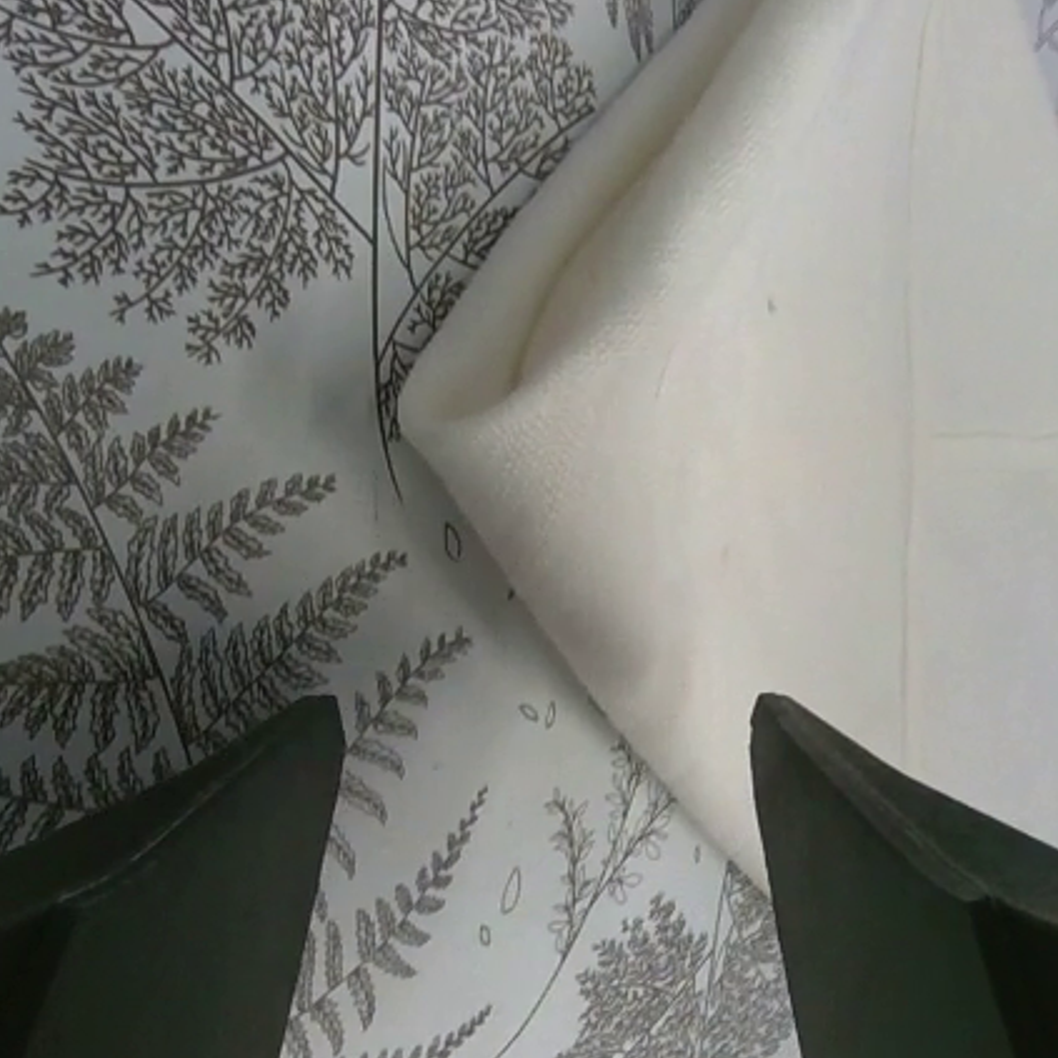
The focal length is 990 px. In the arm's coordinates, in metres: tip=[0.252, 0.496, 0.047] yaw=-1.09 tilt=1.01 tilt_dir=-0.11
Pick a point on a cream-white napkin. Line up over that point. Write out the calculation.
Cream-white napkin: at (794, 406)
Spot straight below the gripper: (441, 692)
Offset right in the image ≈ 0.083 m
Offset up in the image ≈ 0.053 m
Image right, in the arm's axes = (cos(yaw), sin(yaw)) = (cos(-1.09), sin(-1.09)) = (0.462, -0.887)
Image up, in the arm's axes = (-sin(yaw), cos(yaw)) = (0.887, 0.462)
Move = offset right · image right + offset up · image up = 0.083 · (0.462, -0.887) + 0.053 · (0.887, 0.462) = (0.085, -0.049) m
Target = tip + move = (0.252, 0.496) + (0.085, -0.049) = (0.337, 0.447) m
Distance to move = √(0.085² + (-0.049)²) = 0.098 m
Lined up before moving (within 0.02 m)? 0.098 ≥ 0.02, so no
